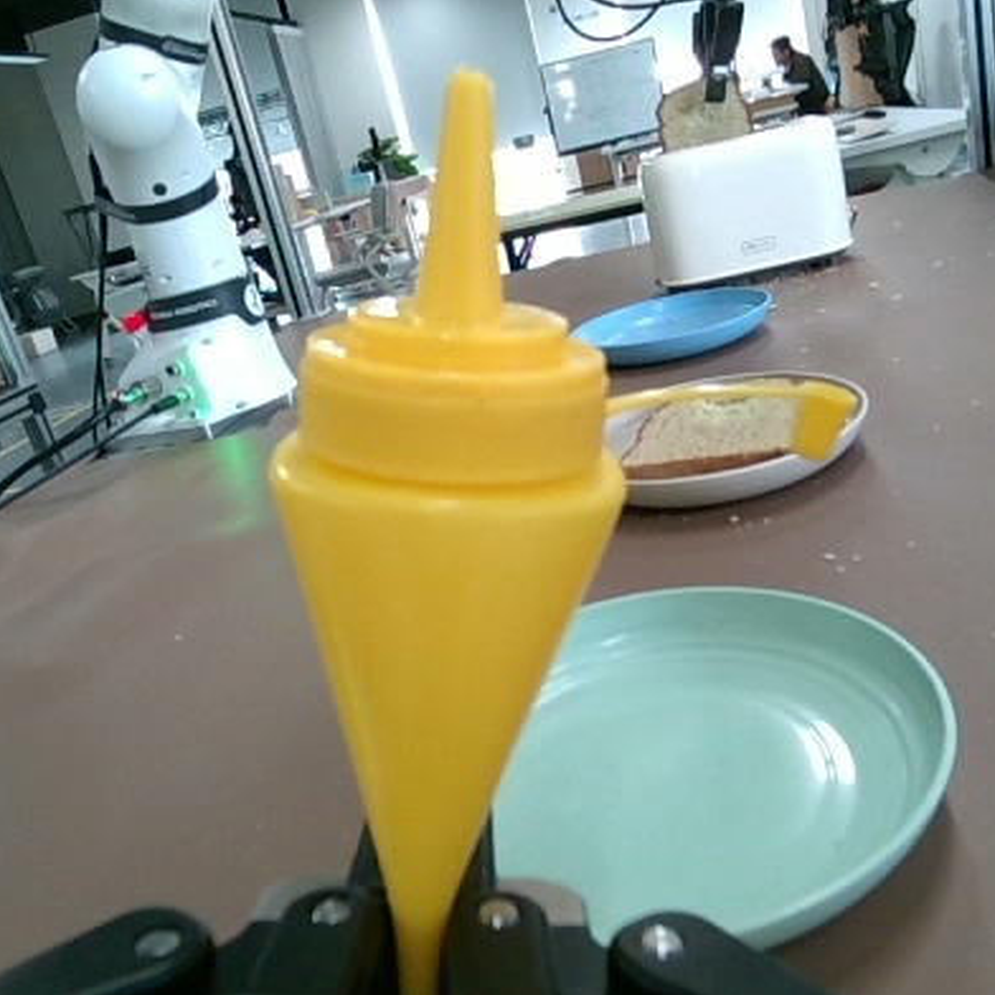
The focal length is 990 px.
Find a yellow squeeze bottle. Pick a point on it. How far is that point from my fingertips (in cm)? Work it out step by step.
Where the fingertips would meet: pixel (441, 841), depth ≈ 16.4 cm
Yellow squeeze bottle: pixel (445, 478), depth ≈ 10.8 cm
Ahead = object depth - fingertip depth = 10.8 - 16.4 = -5.6 cm
Right of the fingertips ≈ 0.4 cm
Down from the fingertips ≈ -6.0 cm
Distance = sqrt(ahead^2 + right^2 + down^2) = sqrt((-5.6)^2 + 0.4^2 + (-6.0)^2) = 8.2 cm
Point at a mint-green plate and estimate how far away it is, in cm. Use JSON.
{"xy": [734, 757], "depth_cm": 35.0}
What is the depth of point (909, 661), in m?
0.343
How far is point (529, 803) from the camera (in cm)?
35.4
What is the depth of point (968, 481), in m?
0.528
